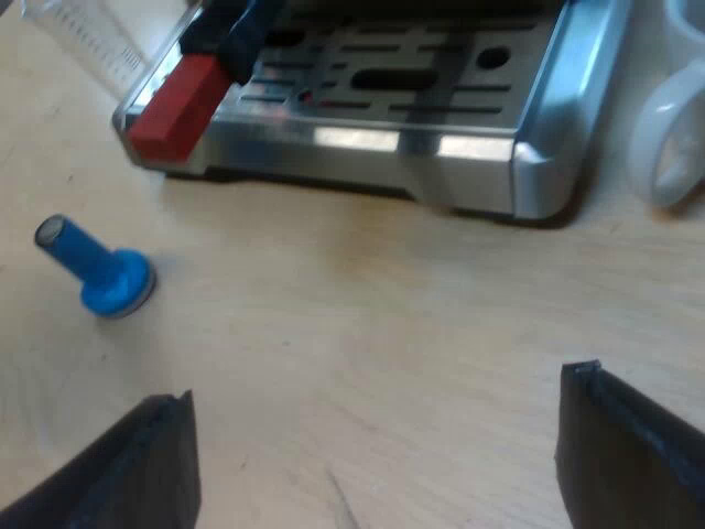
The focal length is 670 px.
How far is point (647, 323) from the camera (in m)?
0.324
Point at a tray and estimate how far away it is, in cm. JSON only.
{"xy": [441, 142], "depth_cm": 35.7}
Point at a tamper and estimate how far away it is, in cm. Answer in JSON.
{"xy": [106, 277], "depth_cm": 43.4}
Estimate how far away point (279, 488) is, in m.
0.345
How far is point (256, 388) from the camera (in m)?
0.382
